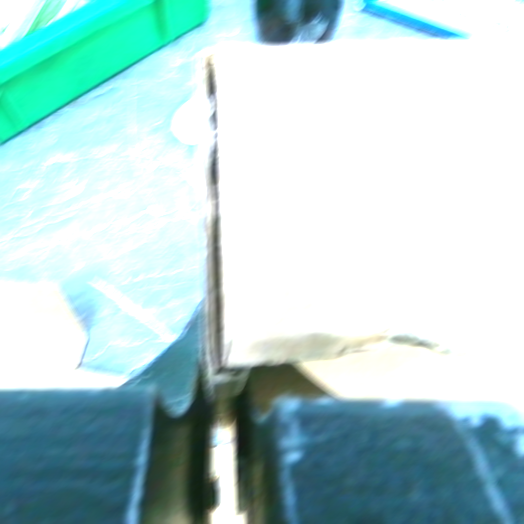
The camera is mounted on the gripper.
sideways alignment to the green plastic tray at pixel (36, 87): 12 centimetres to the left
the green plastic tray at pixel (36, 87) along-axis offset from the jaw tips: 18 centimetres
